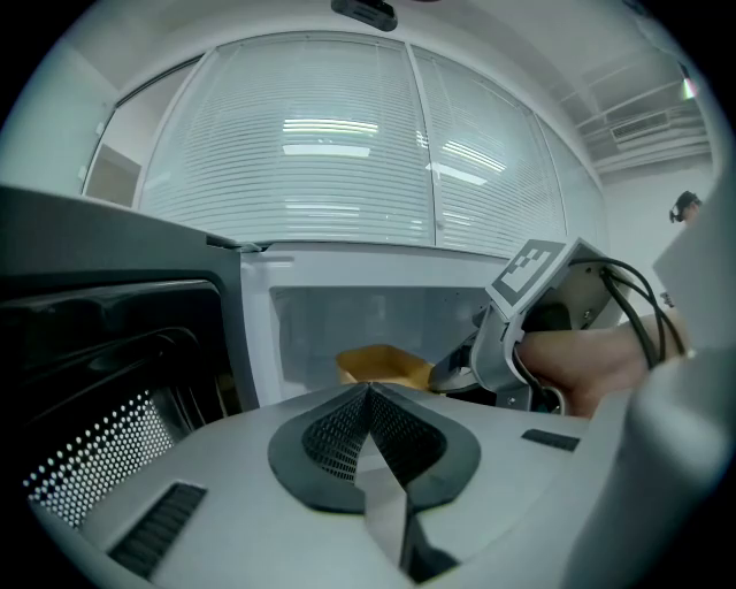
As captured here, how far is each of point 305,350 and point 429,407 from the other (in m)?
0.333

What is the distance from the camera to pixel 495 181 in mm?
569

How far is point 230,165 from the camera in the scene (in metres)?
0.396

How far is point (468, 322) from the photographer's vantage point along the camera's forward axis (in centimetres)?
27.9

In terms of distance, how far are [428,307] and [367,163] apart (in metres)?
0.480

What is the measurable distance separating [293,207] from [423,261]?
47.4 cm

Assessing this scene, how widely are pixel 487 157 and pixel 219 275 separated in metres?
0.983

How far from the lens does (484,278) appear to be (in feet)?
0.483

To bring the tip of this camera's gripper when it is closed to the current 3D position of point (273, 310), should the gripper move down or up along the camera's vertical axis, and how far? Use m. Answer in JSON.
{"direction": "up", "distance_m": 0.043}

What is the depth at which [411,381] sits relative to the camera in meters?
0.260

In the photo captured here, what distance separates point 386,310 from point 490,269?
0.925 ft

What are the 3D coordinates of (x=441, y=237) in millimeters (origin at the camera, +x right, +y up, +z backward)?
(244, 193, -532)

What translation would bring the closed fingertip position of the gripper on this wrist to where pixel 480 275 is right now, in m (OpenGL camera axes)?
(0.098, 0.072, -0.035)

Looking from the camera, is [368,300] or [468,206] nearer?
[368,300]

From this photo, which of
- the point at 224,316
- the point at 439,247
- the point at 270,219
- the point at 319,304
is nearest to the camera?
the point at 224,316

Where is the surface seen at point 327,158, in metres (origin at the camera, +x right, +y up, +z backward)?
(-0.125, 0.432, -0.453)

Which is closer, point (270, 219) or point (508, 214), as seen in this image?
point (270, 219)

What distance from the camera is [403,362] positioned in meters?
0.285

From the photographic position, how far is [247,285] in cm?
10.3

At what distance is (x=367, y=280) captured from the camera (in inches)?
4.79

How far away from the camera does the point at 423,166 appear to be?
1.654 ft

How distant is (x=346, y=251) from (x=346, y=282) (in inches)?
0.84

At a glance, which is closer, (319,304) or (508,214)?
(319,304)

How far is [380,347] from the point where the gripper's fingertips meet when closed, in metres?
0.206

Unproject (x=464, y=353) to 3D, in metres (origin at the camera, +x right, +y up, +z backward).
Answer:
(0.087, -0.052, -0.140)

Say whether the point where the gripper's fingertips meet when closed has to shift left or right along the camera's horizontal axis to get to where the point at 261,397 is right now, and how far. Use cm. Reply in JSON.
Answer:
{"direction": "left", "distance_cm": 8.9}

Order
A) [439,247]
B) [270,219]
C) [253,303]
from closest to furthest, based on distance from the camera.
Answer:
[253,303]
[439,247]
[270,219]
